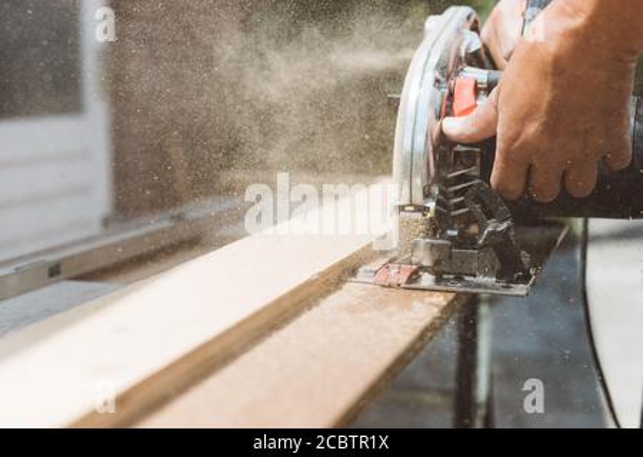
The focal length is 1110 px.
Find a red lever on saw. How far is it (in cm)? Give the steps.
Location: (465, 96)
Edges: (462, 116), (467, 77)
Span in pixels = √((467 − 462)² + (116 − 77)²) = 39 px
Actual span ≈ 3.6 cm
Distance from the camera = focal length × actual span / span in pixels = 1110 × 3.6 / 39 = 102.5 cm
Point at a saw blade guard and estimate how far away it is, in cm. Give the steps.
Location: (432, 99)
Edges: (399, 207), (459, 7)
Span in pixels = √((459 − 399)² + (207 − 7)²) = 209 px
Actual span ≈ 19.3 cm
Distance from the camera = focal length × actual span / span in pixels = 1110 × 19.3 / 209 = 102.5 cm
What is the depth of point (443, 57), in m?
1.059
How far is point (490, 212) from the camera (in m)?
0.997
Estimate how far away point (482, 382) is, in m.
1.246
